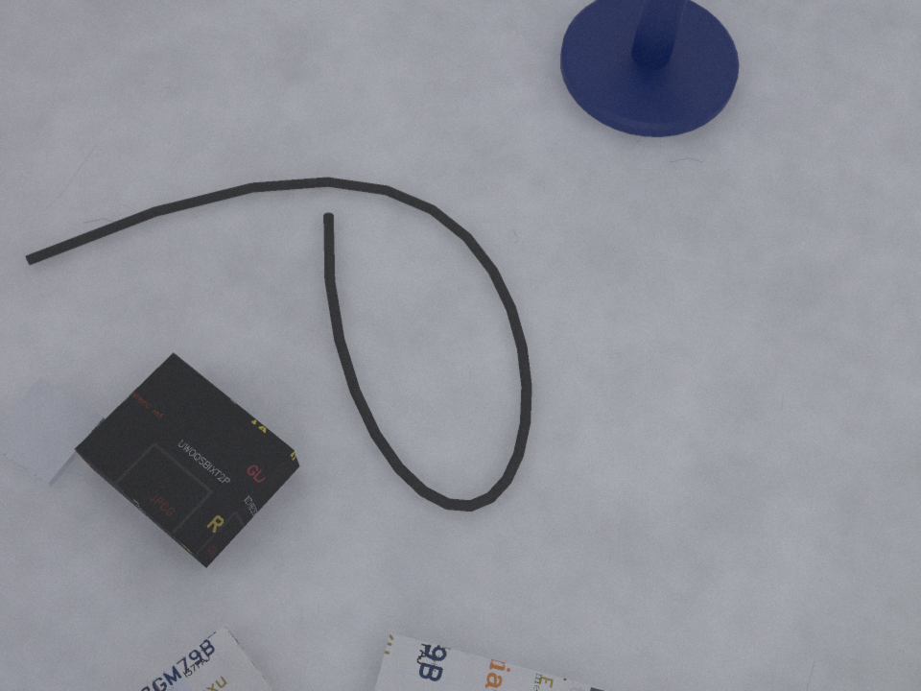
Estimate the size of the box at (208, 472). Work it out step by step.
Real size ≈ 9.7 cm
Edge pixels: (125, 400), (256, 514)
Apparent size = √((256 - 125)² + (514 - 400)²) = 174 px
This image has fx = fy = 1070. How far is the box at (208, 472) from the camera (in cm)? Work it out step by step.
Distance from the camera = focal length × real size / apparent size = 1070 × 9.7 / 174 = 59.6 cm
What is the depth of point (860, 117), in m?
0.73
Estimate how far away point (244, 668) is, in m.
0.54
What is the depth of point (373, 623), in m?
0.58
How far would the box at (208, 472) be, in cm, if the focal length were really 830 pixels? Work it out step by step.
Distance from the camera = focal length × real size / apparent size = 830 × 9.7 / 174 = 46.3 cm
